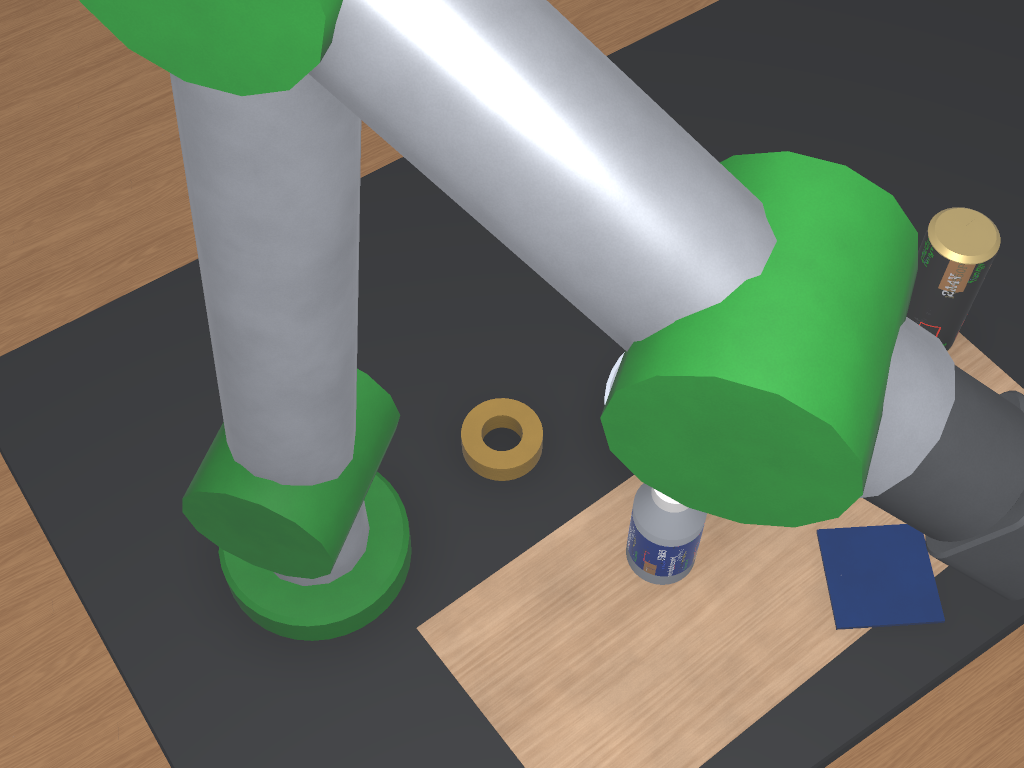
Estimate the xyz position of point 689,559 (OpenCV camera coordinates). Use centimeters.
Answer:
(12.8, 12.6, 100.2)

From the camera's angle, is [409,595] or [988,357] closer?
[409,595]

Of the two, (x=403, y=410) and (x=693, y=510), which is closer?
(x=693, y=510)

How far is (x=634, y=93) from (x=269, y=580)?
22.45 inches

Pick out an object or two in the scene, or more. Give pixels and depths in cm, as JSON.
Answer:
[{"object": "tile", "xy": [879, 576], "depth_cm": 102.5}, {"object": "bottle", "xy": [662, 537], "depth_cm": 96.2}]

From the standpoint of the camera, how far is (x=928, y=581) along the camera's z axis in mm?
1023

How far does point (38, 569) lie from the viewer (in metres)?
2.016

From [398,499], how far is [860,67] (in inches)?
24.57

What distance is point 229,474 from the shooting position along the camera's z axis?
2.815 feet

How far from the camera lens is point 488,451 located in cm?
106.4

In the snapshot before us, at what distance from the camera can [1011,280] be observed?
1173 millimetres

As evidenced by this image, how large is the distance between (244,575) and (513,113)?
57.7 cm

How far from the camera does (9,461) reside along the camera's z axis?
108.1 centimetres

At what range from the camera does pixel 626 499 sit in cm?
106.3

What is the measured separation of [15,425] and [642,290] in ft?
2.381

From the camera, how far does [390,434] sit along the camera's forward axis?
3.044 ft

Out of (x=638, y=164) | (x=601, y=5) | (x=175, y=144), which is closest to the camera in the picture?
(x=638, y=164)

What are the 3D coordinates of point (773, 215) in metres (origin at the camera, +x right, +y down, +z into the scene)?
(0.102, -0.066, 0.544)
